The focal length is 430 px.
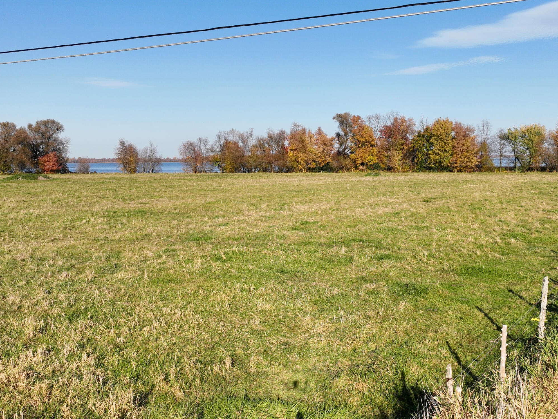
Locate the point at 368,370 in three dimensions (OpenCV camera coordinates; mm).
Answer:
(1631, 2924, 7615)

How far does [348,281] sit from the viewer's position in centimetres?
1306

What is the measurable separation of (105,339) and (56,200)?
3209cm

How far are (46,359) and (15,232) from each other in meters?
16.1

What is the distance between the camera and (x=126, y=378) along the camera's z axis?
298 inches

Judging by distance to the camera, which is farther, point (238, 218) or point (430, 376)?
point (238, 218)

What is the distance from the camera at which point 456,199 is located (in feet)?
115

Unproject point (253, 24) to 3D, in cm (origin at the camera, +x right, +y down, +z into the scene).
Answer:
(-54, -415, 1010)

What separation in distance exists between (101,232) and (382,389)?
724 inches

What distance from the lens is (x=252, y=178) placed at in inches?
2805

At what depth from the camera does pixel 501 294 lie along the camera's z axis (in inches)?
451

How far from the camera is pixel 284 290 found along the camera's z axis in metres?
12.3

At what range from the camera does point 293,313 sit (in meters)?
10.5

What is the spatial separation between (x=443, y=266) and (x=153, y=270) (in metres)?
9.81

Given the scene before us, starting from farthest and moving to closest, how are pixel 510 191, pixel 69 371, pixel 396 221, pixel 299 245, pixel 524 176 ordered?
pixel 524 176
pixel 510 191
pixel 396 221
pixel 299 245
pixel 69 371

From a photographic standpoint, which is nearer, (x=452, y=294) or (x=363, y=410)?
(x=363, y=410)

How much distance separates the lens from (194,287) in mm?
12688

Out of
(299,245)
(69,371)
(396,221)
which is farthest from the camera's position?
(396,221)

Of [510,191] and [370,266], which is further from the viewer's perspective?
[510,191]

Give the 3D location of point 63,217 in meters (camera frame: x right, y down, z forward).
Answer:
(-12.69, 0.58, 27.24)

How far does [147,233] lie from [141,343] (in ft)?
44.2

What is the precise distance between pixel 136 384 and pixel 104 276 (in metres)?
7.40

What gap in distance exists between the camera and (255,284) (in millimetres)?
12939
